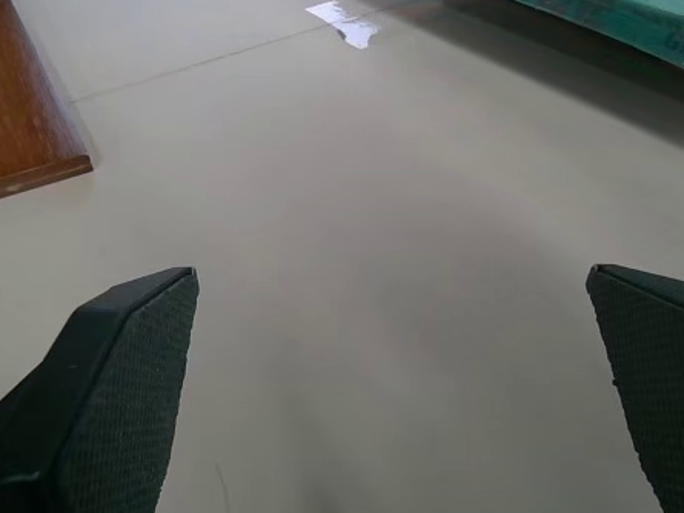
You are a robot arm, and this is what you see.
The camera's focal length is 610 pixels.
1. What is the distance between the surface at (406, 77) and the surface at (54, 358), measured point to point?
22.3 cm.
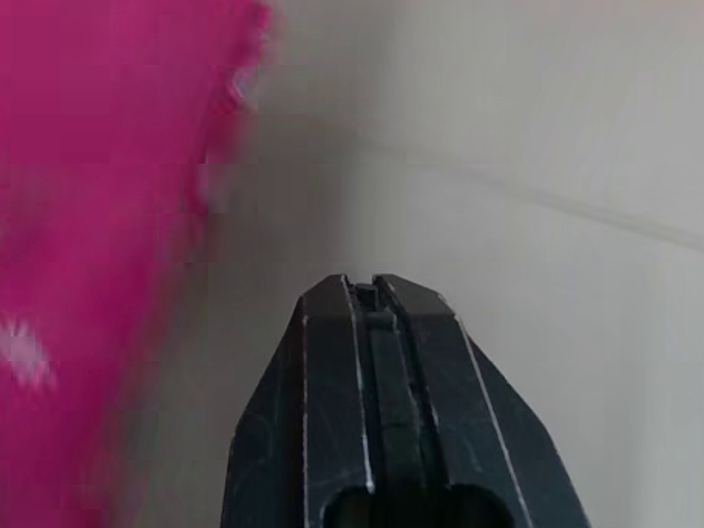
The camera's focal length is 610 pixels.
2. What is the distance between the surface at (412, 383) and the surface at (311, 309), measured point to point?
1.6 cm.
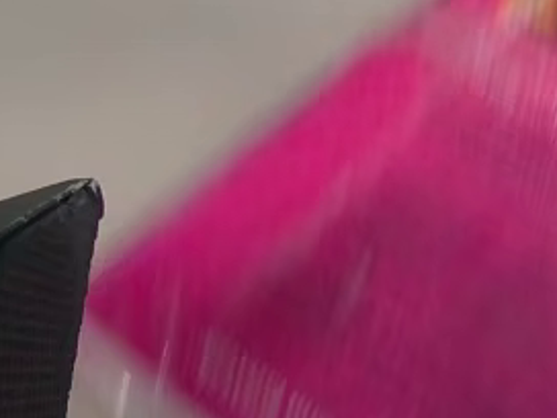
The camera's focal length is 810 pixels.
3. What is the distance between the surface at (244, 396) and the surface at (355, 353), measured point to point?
2.2 cm.
